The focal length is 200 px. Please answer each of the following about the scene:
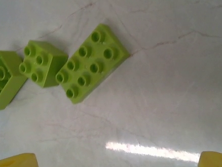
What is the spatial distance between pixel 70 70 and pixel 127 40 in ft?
0.167

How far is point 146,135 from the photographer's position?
149 millimetres

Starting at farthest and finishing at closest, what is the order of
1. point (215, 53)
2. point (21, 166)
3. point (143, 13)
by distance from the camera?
1. point (143, 13)
2. point (215, 53)
3. point (21, 166)

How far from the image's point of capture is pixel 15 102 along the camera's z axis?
0.223 metres

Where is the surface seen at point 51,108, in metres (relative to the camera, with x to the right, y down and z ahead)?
(-0.058, 0.025, 0.196)

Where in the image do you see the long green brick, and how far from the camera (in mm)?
(92, 63), 149 mm

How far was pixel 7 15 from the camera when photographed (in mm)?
214

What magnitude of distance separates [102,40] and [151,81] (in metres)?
0.046

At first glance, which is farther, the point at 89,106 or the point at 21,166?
the point at 89,106

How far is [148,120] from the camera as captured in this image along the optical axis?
0.147 m

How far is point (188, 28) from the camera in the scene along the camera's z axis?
12.6 cm

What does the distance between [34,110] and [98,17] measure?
4.66 inches

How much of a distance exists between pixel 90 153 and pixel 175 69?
10.6 centimetres

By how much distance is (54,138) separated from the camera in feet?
0.653

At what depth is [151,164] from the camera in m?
0.149

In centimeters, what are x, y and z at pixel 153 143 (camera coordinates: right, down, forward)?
(3.1, 4.4, 14.6)

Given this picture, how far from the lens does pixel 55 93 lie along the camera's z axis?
0.191 metres

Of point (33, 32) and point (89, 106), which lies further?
point (33, 32)
